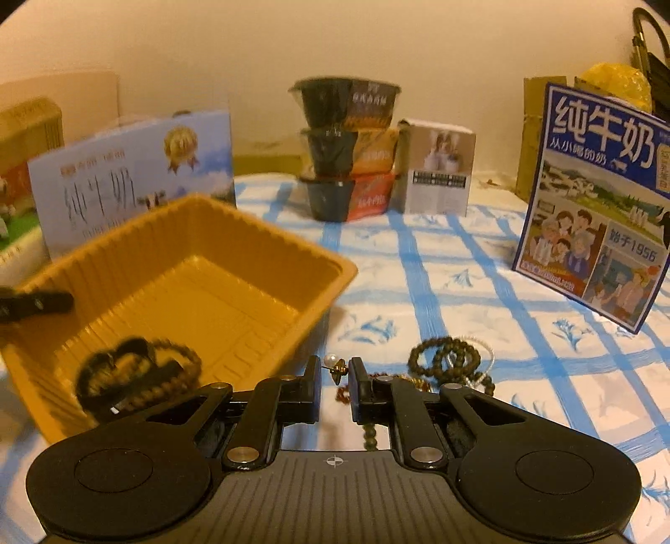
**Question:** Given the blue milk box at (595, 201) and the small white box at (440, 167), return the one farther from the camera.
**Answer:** The small white box

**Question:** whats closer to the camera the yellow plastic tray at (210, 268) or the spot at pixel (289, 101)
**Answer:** The yellow plastic tray at (210, 268)

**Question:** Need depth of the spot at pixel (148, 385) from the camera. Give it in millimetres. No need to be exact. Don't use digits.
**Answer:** One hundred seventy-four millimetres

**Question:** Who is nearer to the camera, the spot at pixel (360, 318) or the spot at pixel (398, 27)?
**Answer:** The spot at pixel (360, 318)

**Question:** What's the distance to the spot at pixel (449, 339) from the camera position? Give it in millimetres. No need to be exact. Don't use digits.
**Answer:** Two hundred seventy-three millimetres

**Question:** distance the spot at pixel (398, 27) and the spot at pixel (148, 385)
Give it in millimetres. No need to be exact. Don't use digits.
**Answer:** One thousand two hundred fifty-seven millimetres

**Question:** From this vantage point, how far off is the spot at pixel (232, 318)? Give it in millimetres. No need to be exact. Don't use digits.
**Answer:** Two hundred eighty-four millimetres

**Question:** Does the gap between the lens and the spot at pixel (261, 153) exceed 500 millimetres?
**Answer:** Yes

